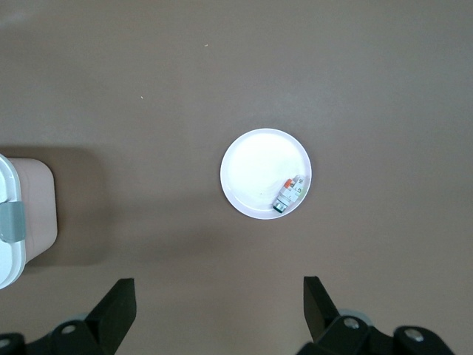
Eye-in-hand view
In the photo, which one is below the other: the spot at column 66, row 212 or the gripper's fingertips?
The gripper's fingertips.
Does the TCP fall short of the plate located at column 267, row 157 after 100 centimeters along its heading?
No.
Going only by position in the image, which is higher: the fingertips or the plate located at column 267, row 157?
The plate located at column 267, row 157.
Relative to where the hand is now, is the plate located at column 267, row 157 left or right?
Right.
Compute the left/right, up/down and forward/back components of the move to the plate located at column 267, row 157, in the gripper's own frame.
Right by 7.5 centimeters, then up by 5.4 centimeters, then forward by 43.6 centimeters.
